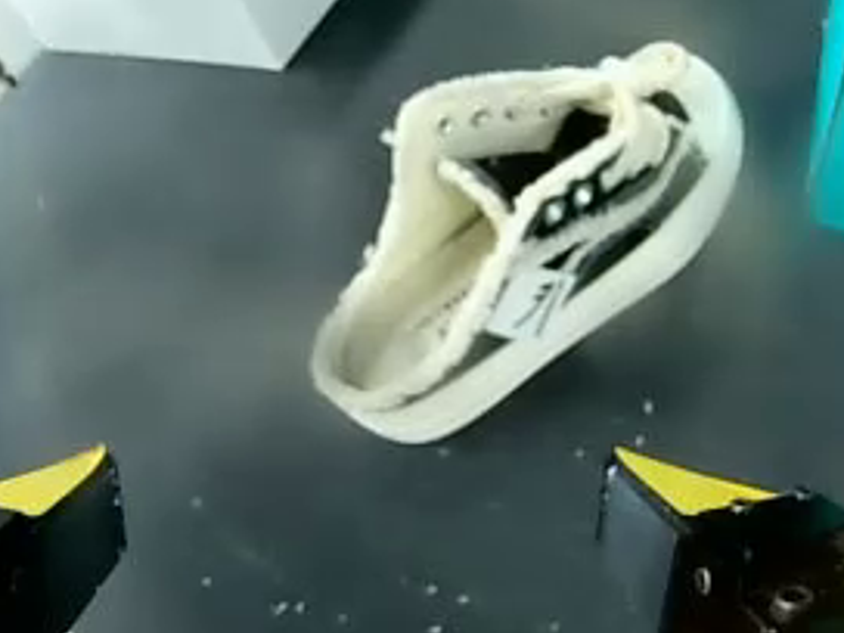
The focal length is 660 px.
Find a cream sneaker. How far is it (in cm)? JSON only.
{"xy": [538, 234], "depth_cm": 25.4}
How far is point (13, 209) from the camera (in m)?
0.54
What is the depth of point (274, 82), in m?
0.50
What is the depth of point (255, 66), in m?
0.52
